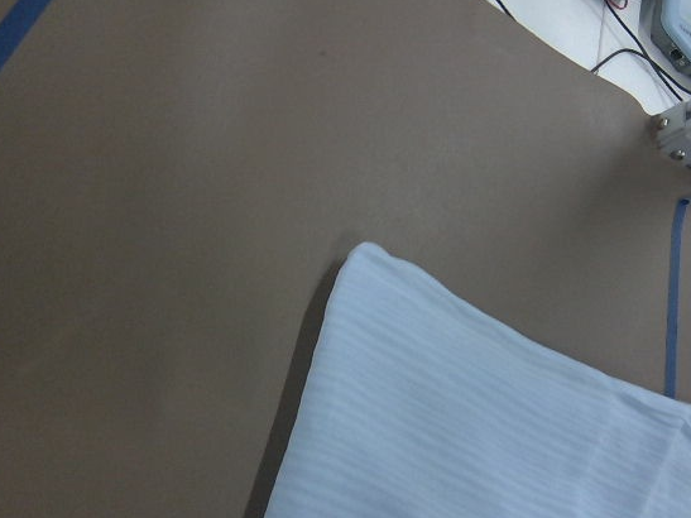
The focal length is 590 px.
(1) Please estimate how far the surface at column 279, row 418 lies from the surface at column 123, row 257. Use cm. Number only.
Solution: 9.0
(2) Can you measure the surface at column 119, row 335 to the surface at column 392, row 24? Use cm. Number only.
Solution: 23.1
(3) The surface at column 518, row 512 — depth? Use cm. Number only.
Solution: 27.8
